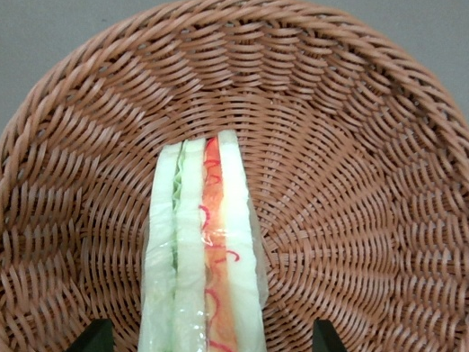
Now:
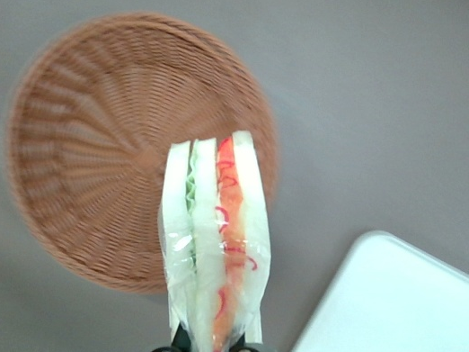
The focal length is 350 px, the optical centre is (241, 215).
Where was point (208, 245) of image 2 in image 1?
moved
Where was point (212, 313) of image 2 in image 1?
moved
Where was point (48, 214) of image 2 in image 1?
[34, 326]
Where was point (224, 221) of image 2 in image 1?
moved
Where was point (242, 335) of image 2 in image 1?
on the gripper
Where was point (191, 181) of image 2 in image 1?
moved
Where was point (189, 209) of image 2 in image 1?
moved
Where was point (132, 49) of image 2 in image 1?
[270, 65]
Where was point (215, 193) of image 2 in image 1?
moved
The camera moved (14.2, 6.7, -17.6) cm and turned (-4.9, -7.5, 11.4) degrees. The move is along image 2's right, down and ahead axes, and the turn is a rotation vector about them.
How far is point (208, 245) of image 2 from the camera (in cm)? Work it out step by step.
Match in image 1: it moved, so can't triangulate
Depth: about 14.6 cm
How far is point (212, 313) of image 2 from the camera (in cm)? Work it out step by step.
Match in image 1: it moved, so can't triangulate
Depth: about 13.5 cm
